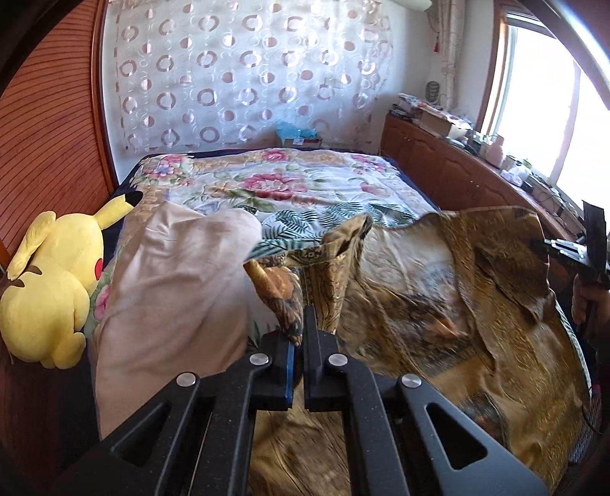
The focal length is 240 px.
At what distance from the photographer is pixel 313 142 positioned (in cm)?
165.6

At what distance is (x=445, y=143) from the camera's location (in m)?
1.292

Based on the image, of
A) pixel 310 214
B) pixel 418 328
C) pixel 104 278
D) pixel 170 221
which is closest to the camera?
pixel 418 328

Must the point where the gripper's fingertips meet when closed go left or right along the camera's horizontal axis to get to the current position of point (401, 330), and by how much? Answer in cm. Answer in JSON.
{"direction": "right", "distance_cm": 9.4}

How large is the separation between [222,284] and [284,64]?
186.7cm

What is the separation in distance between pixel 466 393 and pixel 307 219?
65.5cm

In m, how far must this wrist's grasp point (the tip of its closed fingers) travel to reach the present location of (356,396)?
0.075

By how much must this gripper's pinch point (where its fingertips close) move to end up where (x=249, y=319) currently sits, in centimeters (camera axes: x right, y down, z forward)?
(-3.8, 1.5, 4.6)

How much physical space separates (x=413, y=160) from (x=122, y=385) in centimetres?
206.6

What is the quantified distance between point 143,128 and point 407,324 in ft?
6.697

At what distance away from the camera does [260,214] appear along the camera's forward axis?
72.9 cm

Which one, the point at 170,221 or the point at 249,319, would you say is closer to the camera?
the point at 249,319

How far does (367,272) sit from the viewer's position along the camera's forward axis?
25.0 cm

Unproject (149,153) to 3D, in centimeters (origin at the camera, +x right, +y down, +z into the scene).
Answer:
(-121.1, -83.0, 149.7)

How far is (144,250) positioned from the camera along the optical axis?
0.653 ft

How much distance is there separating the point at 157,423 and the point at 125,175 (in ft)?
7.187

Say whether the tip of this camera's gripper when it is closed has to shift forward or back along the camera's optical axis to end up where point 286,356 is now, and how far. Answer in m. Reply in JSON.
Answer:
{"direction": "back", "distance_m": 0.050}

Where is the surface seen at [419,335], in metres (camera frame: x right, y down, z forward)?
(0.112, 0.073, 0.189)

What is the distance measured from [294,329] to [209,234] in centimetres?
16.0

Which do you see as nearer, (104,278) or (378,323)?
(378,323)

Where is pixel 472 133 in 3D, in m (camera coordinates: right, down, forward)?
(1.364, -0.965, 1.285)

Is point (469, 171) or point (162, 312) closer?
point (162, 312)

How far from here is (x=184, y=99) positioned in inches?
51.60

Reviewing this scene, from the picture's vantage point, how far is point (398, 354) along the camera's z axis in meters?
0.178

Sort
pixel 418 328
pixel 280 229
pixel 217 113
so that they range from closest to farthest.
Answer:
pixel 418 328
pixel 280 229
pixel 217 113

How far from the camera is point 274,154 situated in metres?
1.155

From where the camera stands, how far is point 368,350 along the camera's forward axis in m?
0.180
